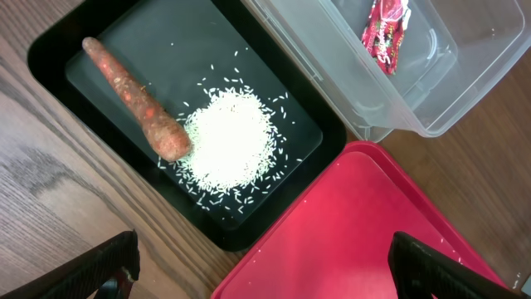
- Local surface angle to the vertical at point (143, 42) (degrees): 89
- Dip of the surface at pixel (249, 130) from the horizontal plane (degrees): 1
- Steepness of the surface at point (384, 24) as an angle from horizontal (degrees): 6
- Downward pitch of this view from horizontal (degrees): 76
